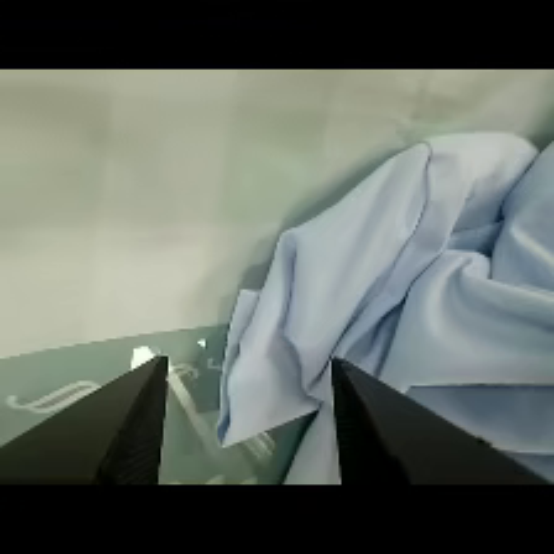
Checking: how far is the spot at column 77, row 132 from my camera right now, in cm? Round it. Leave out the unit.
16
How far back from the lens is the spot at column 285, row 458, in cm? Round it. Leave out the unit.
28
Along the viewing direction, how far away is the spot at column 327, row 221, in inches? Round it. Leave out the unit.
9
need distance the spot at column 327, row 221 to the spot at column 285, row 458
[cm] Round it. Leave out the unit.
12
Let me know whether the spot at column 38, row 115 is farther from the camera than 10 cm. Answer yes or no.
Yes
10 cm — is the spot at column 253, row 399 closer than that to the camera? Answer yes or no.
No
